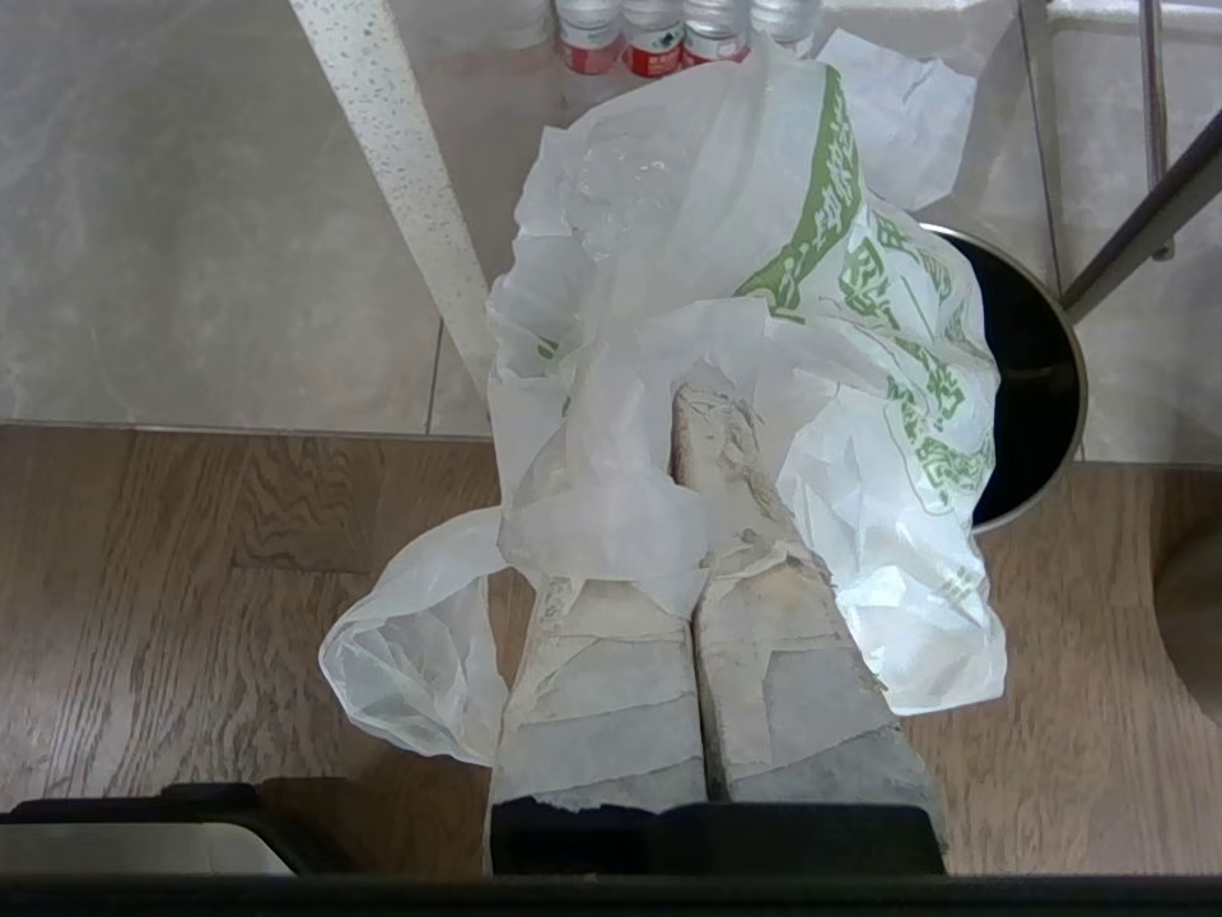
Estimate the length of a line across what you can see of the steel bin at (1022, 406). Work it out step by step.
True size ≈ 15.5 cm
Edges: (997, 249), (1037, 498)
Apparent size = √((1037 − 997)² + (498 − 249)²) = 252 px
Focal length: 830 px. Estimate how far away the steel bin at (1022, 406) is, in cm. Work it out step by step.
Distance = focal length × true size ÷ apparent size = 830 × 15.5 ÷ 252 = 51.1 cm
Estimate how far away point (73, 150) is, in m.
0.922
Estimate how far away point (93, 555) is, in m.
0.772
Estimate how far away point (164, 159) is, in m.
0.912
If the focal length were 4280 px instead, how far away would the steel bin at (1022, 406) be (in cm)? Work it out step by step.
Distance = focal length × true size ÷ apparent size = 4280 × 15.5 ÷ 252 = 263.3 cm
